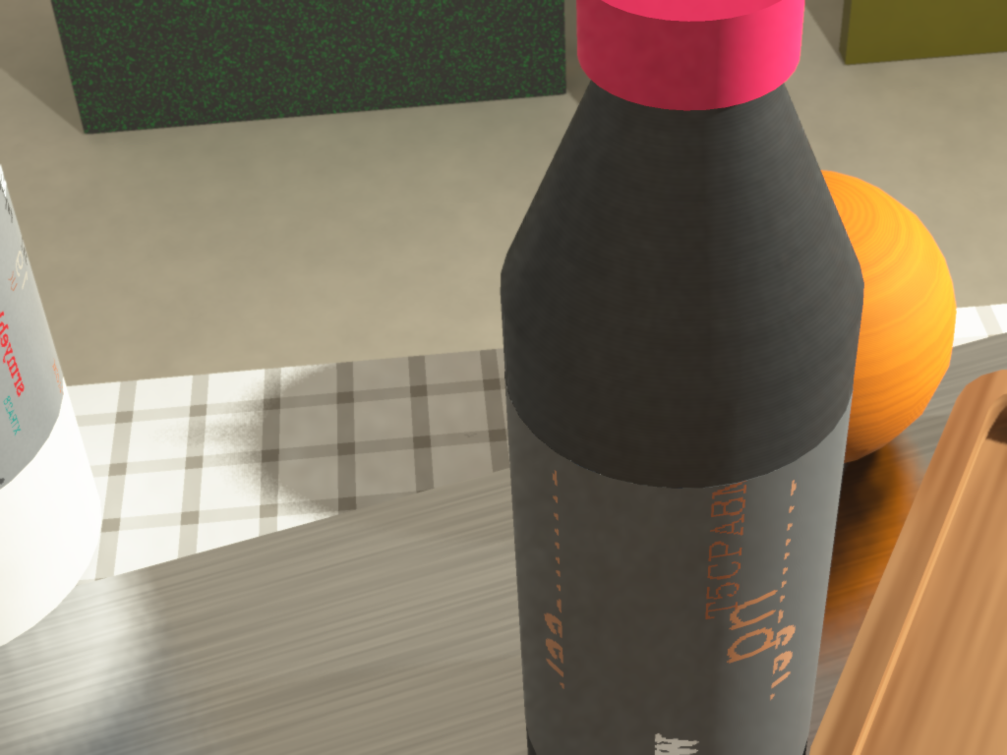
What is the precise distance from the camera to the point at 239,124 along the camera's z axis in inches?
81.69

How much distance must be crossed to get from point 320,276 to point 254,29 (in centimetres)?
34.7

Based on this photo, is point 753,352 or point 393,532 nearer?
point 753,352

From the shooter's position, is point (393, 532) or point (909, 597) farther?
point (393, 532)

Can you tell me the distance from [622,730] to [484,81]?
182.6 centimetres

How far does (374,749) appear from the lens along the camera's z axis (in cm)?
33.9

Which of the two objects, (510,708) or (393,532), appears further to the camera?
(393,532)

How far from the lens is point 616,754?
294mm

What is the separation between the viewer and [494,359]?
0.426 m

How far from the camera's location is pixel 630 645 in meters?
0.273

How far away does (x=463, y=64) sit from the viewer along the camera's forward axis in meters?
2.046

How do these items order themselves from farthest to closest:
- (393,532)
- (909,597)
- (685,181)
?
(393,532) → (909,597) → (685,181)

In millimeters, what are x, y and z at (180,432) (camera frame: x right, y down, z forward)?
(-79, 13, 411)

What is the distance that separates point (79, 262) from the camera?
1883 millimetres

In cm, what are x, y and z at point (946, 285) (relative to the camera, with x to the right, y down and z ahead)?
(9.6, -2.0, 36.6)

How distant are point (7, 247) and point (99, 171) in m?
1.743

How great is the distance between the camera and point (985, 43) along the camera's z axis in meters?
2.103

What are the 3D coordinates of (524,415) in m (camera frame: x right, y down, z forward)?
(0.003, 0.006, 0.257)

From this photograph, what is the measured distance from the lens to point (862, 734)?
12.78 inches

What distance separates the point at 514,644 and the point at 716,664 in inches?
3.53

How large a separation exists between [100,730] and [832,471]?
6.62 inches

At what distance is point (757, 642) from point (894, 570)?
85 mm

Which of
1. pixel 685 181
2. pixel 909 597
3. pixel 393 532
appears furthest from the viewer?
pixel 393 532
